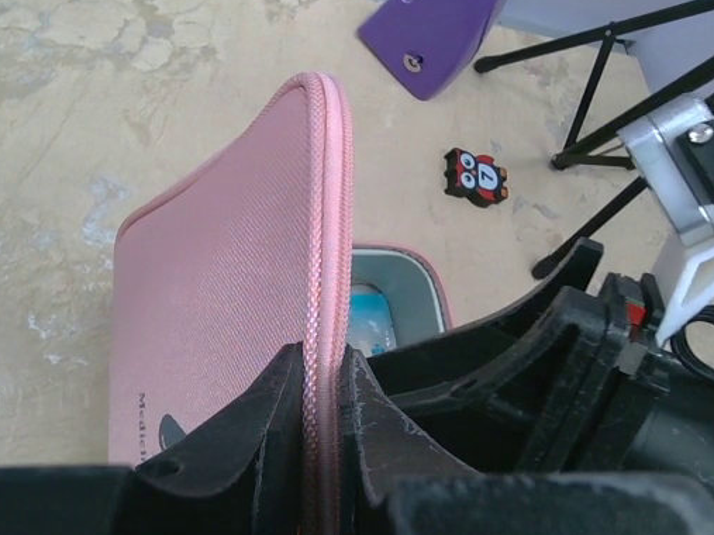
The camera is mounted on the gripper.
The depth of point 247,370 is 7 in.
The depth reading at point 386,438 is 3 in.
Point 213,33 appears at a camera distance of 20 in.
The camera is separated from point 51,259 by 15 in.
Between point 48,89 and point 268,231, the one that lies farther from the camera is point 48,89.
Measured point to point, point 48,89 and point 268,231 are 14 in apart.
